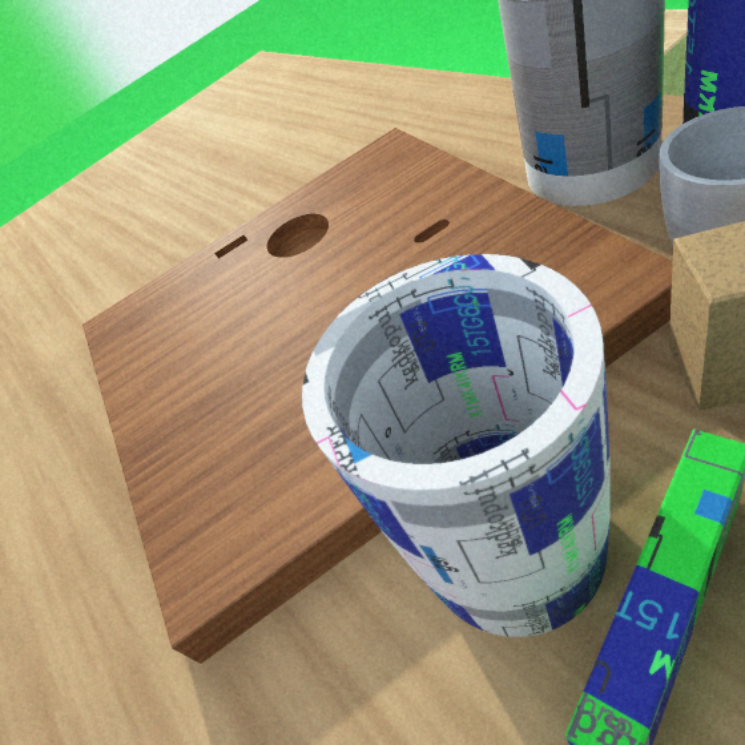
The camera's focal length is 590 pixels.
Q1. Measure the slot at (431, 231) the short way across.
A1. 0.7cm

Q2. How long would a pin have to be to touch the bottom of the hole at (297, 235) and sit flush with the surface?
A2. 0.9cm

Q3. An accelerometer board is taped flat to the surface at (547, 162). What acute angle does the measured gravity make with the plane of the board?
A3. 0 degrees

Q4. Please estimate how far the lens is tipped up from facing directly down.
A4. 45 degrees

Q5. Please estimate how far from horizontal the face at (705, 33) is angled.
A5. 90 degrees

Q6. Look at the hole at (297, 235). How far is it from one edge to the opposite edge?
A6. 3.3cm

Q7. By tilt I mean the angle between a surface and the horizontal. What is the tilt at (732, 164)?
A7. 83 degrees

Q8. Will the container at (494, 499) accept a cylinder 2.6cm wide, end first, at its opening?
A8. yes

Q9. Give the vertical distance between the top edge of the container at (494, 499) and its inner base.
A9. 7.6cm

